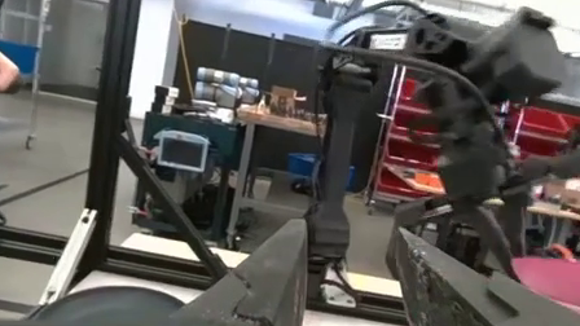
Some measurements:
[request] how far away is the spot at pixel (x=412, y=249) from the camera in this shot
Report lengths in m.
[reply] 0.09 meters.
[request] Tell me the distance between the spot at pixel (x=413, y=281) and the spot at pixel (x=311, y=17). Report lengths in m.
[reply] 4.77 meters.
[request] I want to know how far the spot at pixel (x=554, y=249) is from the spot at pixel (x=479, y=58). Report lengths in m.
[reply] 2.32 meters.
[request] I want the one farther from the camera, the spot at pixel (x=479, y=58) or the spot at pixel (x=212, y=17).
[reply] The spot at pixel (x=212, y=17).
[request] At what distance from the camera does the spot at pixel (x=282, y=58) appear (m)?
[reply] 3.81 meters.
[request] What distance is there between the spot at pixel (x=412, y=249) and the spot at pixel (x=282, y=58) (m)?
[reply] 3.84 meters.
[request] hey which is further back, the spot at pixel (x=554, y=249) or the spot at pixel (x=413, y=281)
[reply] The spot at pixel (x=554, y=249).
[request] Please tell me the depth of the spot at pixel (x=311, y=17) as seen from the camera. Report lengths in m.
[reply] 4.57 meters.
